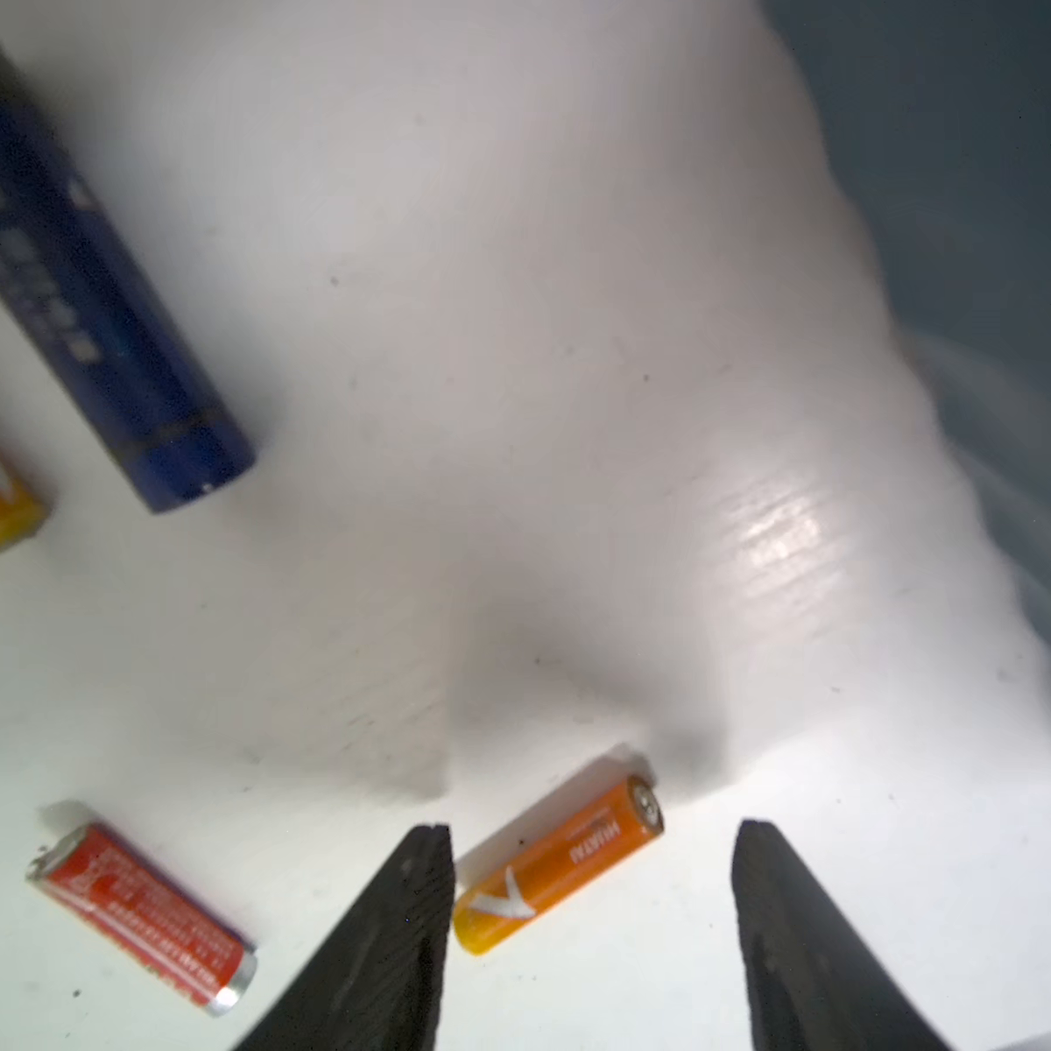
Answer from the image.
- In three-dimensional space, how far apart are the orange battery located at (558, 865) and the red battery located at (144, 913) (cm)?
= 7.5
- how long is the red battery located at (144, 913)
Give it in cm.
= 4.3
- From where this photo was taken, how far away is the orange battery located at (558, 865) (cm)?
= 10.3
